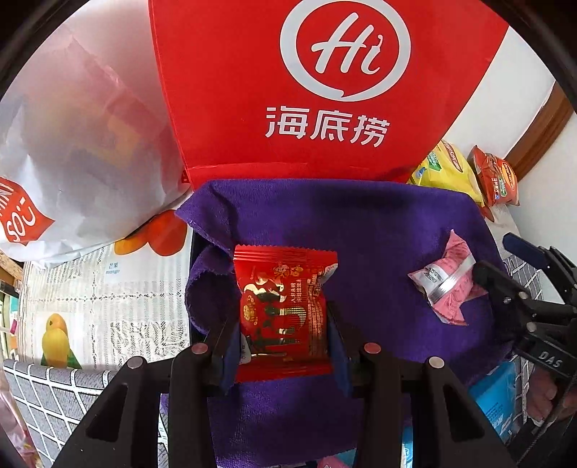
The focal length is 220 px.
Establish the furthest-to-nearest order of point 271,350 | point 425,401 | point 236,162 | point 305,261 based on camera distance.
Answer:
point 236,162 > point 305,261 > point 271,350 > point 425,401

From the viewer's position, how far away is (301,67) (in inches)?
3.87

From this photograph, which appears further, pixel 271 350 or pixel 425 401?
pixel 271 350

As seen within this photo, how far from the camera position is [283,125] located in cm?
13.8

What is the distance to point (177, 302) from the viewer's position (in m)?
0.162

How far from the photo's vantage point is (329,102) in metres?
0.122

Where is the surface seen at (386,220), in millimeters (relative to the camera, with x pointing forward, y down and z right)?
(209, -30, 104)

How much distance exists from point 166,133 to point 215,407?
0.224 meters

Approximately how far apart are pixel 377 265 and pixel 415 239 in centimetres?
6.2

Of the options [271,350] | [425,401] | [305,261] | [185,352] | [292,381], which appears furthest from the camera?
[292,381]

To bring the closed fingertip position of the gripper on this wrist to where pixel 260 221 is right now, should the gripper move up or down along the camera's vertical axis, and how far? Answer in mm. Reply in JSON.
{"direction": "up", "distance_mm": 59}

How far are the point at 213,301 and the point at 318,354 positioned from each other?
7.5cm

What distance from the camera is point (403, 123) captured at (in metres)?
0.135

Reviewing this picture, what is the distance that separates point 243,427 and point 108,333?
13.6 centimetres

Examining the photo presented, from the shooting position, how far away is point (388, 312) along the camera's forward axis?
0.169m

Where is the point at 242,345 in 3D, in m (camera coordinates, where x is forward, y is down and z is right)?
(0.091, 0.042, -0.018)

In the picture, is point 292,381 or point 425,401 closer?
point 425,401

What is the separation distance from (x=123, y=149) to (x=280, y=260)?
0.142m

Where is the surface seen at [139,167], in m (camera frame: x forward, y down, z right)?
(0.141, -0.067, -0.116)

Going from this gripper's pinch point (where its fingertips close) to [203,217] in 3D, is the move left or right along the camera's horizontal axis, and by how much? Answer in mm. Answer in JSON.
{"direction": "left", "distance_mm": 60}

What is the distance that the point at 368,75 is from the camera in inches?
3.99

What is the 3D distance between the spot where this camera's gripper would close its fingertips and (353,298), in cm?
7.1

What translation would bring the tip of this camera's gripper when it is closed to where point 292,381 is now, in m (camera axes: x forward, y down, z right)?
(0.007, 0.058, 0.006)

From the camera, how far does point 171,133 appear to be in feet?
0.560

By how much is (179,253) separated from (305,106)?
0.155 meters

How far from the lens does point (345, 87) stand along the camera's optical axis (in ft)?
0.365

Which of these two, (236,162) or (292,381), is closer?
(292,381)
